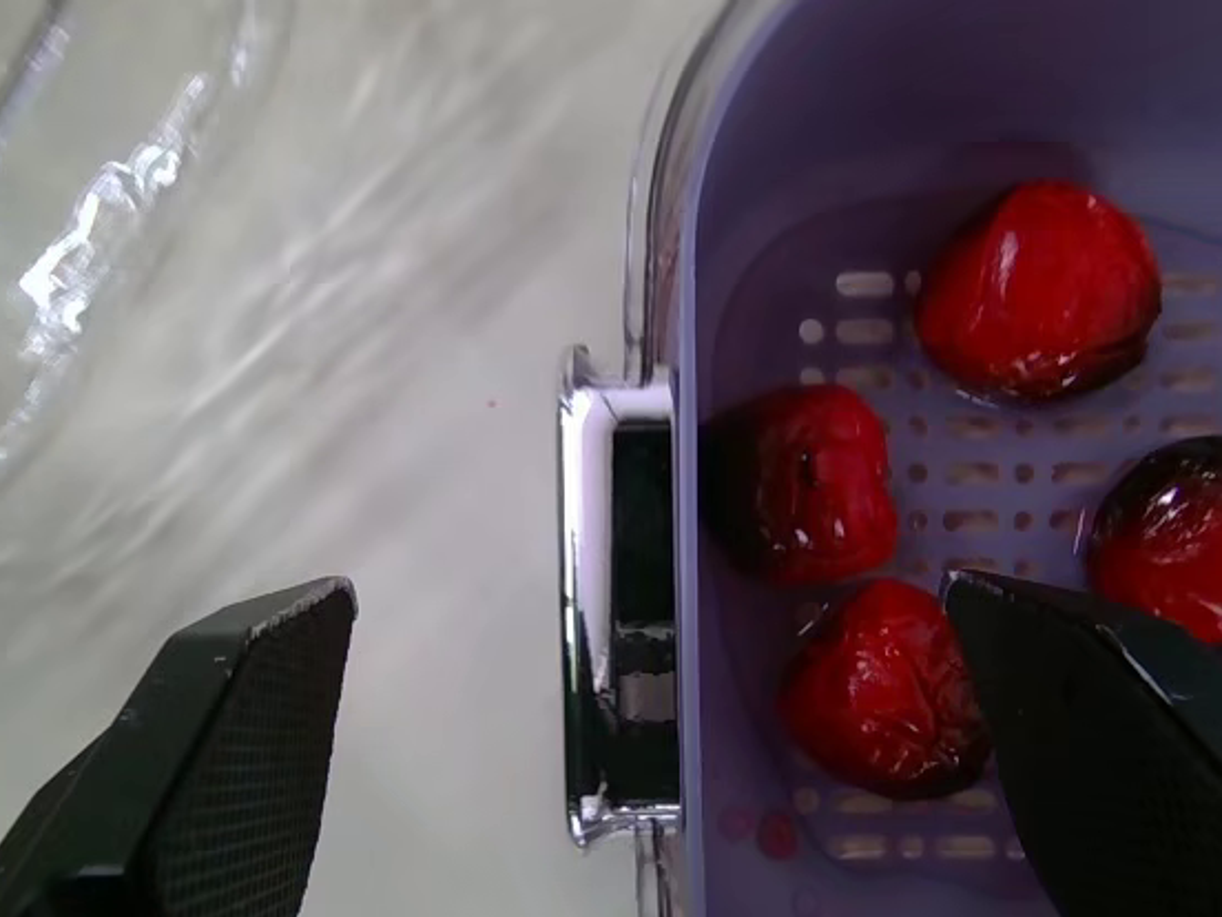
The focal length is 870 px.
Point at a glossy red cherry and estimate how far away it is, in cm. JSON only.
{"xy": [1039, 304], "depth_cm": 12.5}
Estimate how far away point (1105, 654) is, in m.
0.070
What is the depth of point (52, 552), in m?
0.162
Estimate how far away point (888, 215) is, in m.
0.140
